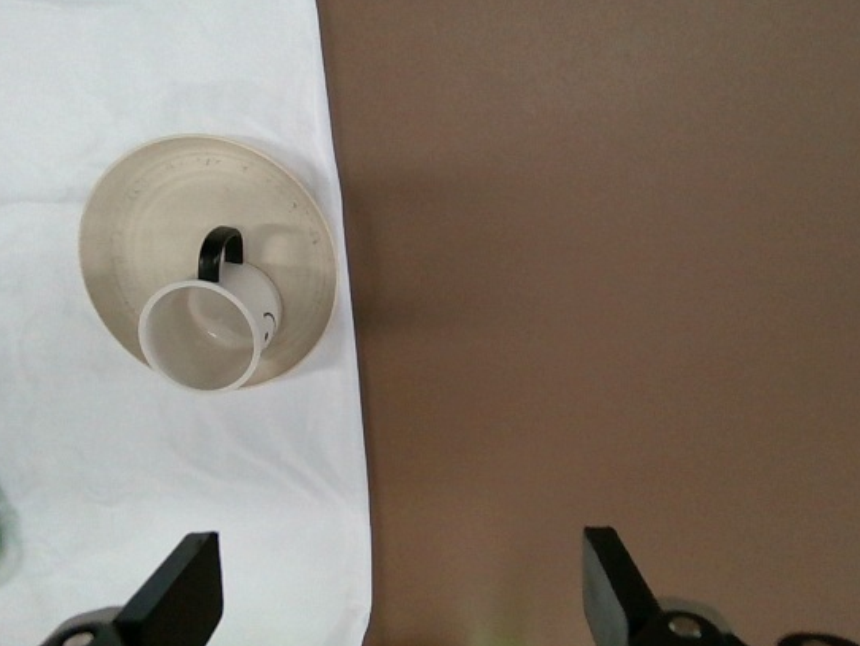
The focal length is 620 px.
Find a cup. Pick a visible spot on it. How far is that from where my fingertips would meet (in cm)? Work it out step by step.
Where the fingertips would meet: pixel (402, 540), depth ≈ 16.4 cm
Cup: pixel (205, 330), depth ≈ 56.7 cm
Forward = object depth - fingertip depth = 56.7 - 16.4 = 40.3 cm
Right of the fingertips ≈ -20.9 cm
Down from the fingertips ≈ -4.7 cm
Total distance = sqrt(forward^2 + right^2 + down^2) = sqrt(40.3^2 + (-20.9)^2 + (-4.7)^2) = 45.6 cm
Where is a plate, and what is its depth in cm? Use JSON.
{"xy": [183, 186], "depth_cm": 52.5}
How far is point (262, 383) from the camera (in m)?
0.570
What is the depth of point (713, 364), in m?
0.573
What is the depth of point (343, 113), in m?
0.514
